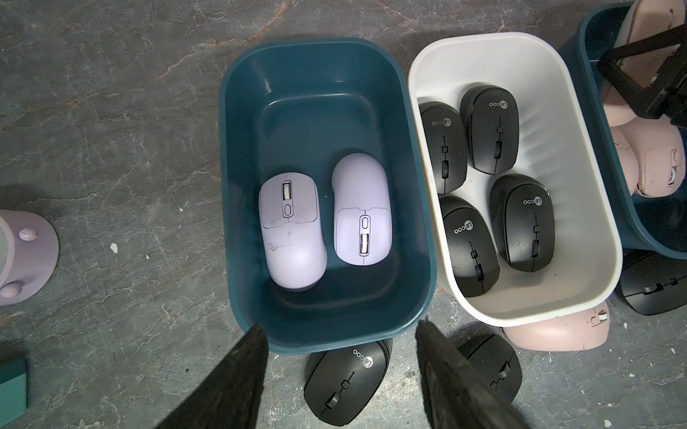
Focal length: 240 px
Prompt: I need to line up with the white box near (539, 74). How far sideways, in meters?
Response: I'd say 0.206 meters right.

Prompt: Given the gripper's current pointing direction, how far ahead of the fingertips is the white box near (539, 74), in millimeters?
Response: Approx. 220 millimeters.

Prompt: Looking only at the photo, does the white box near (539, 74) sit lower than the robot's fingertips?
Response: No.

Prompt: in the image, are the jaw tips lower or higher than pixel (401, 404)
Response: In the image, the jaw tips appear higher than pixel (401, 404).

